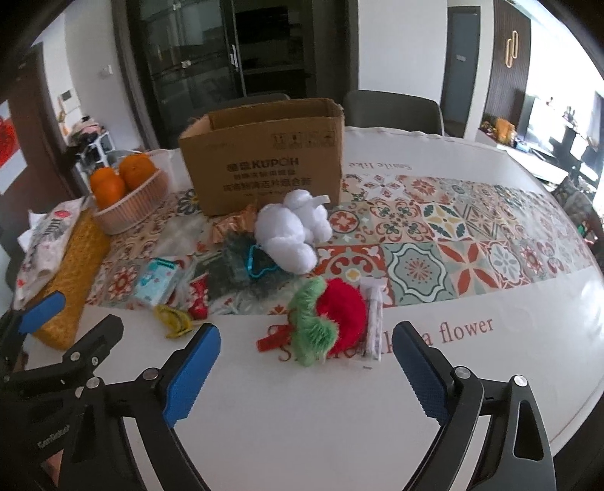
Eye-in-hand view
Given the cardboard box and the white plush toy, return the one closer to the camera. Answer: white plush toy
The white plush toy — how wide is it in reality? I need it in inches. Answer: 3.5
